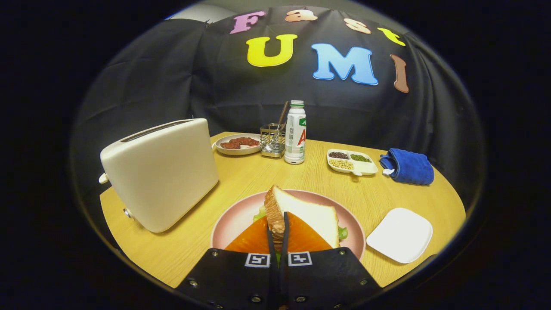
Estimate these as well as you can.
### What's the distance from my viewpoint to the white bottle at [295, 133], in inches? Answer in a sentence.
Along the camera's viewing axis, the white bottle at [295, 133] is 13.7 in out.

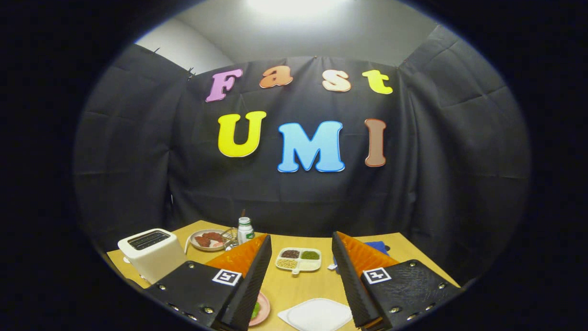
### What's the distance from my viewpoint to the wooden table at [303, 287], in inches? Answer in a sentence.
Along the camera's viewing axis, the wooden table at [303, 287] is 12.0 in out.

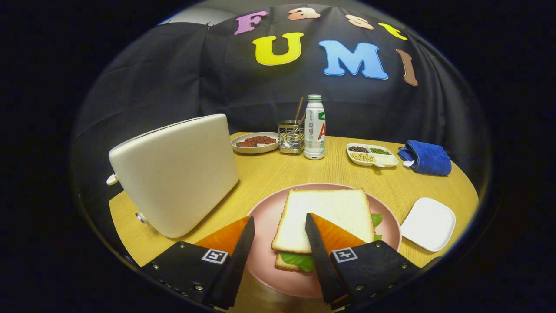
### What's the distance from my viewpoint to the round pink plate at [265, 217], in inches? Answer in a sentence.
Along the camera's viewing axis, the round pink plate at [265, 217] is 7.3 in out.

